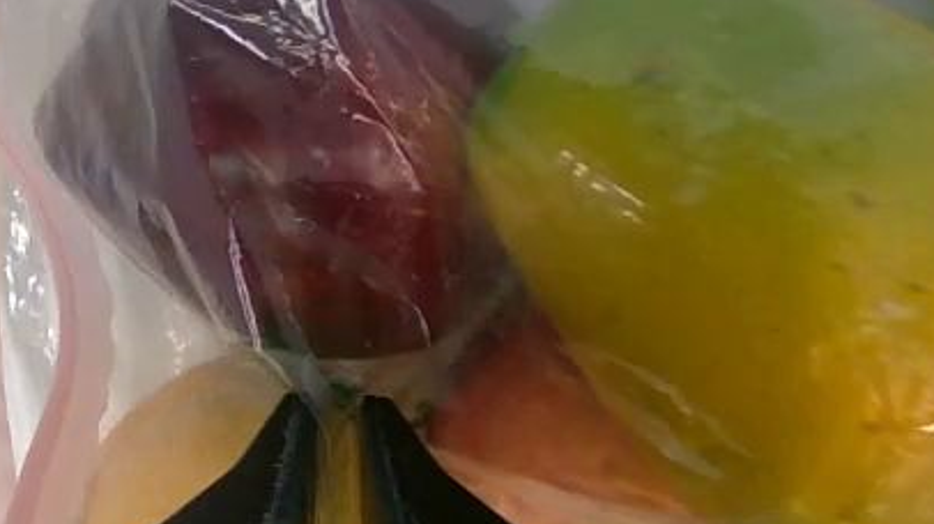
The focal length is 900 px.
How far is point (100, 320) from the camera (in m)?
0.214
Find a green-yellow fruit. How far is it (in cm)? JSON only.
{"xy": [785, 210], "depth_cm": 12.1}
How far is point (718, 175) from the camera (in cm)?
12.4
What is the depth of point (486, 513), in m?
0.095
